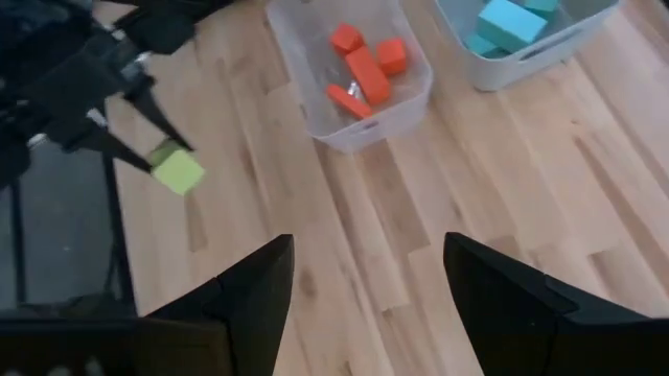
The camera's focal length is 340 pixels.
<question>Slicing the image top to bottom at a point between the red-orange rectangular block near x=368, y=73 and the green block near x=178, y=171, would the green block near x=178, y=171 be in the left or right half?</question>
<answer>Left</answer>
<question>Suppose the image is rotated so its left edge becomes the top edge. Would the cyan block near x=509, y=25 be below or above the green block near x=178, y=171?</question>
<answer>Below</answer>
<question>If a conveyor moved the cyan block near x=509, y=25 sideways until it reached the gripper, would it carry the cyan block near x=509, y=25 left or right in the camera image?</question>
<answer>Left</answer>
